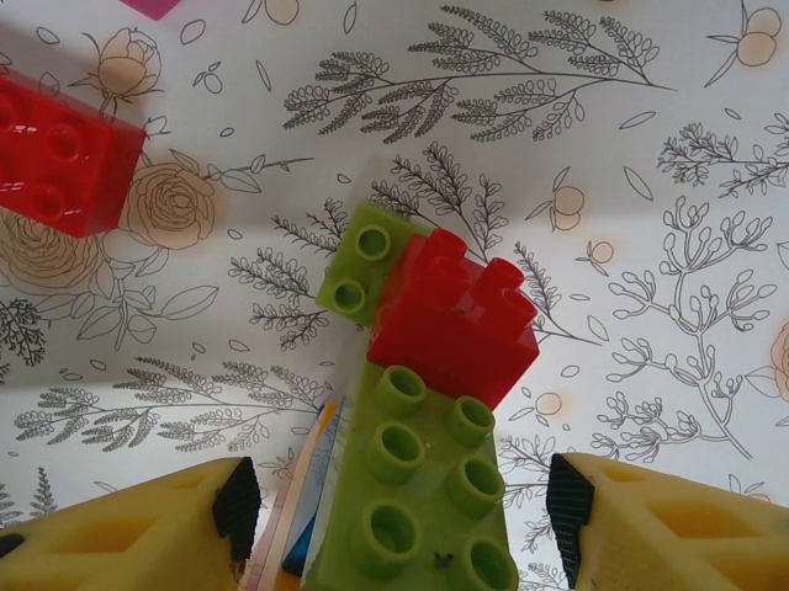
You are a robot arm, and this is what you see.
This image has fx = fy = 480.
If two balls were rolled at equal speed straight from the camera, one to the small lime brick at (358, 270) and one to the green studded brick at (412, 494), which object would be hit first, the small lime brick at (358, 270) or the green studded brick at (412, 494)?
The green studded brick
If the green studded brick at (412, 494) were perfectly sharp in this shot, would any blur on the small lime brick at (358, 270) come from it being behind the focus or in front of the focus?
Behind the focus
